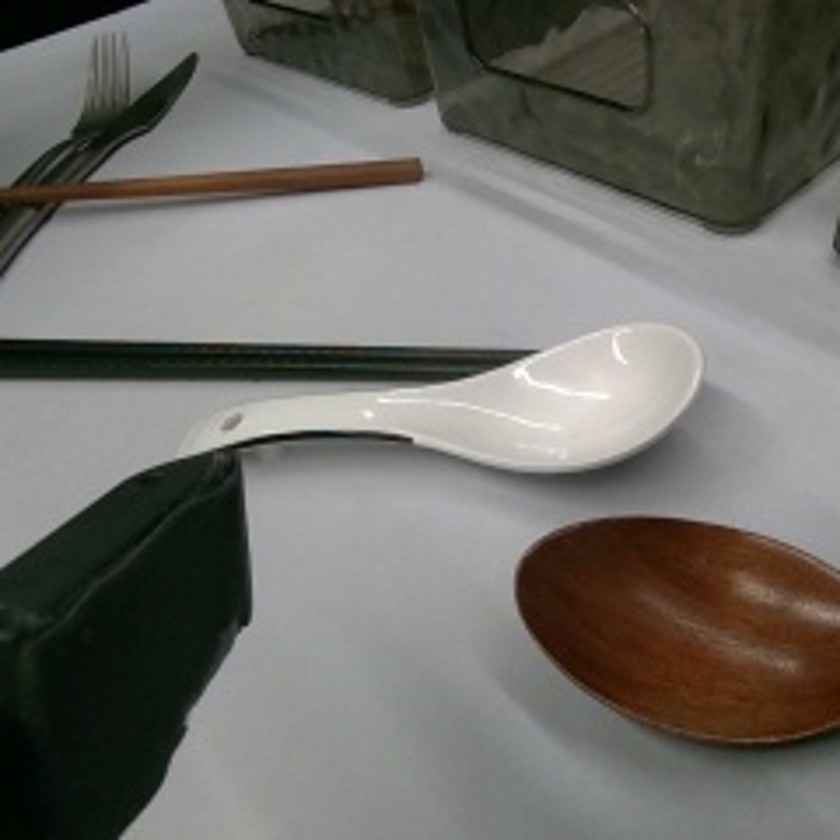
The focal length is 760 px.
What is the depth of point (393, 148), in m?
0.31
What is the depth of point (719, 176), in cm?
22.2
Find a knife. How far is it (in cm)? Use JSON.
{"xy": [50, 173], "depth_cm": 32.9}
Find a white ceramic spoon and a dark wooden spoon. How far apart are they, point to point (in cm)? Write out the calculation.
White ceramic spoon: at (540, 404), depth ≈ 17.8 cm
Dark wooden spoon: at (694, 621), depth ≈ 13.6 cm
Gap across the image ≈ 4.8 cm
Depth gap = 17.8 − 13.6 = 4.2 cm
Distance = √(gap across the image² + depth gap²) = √(4.8² + 4.2²) = 6.4 cm
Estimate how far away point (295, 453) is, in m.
0.19
